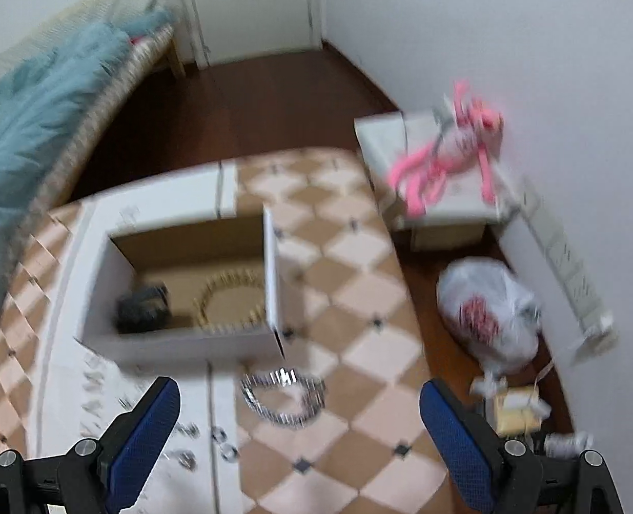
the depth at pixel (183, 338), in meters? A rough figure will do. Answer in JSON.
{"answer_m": 0.22}
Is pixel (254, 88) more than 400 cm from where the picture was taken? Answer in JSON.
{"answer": false}
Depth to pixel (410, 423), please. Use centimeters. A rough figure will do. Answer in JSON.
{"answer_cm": 23}
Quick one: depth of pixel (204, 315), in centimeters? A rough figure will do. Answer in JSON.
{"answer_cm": 29}
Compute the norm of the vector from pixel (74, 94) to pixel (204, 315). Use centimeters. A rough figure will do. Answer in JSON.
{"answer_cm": 81}
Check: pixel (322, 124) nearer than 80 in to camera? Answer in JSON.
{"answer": true}
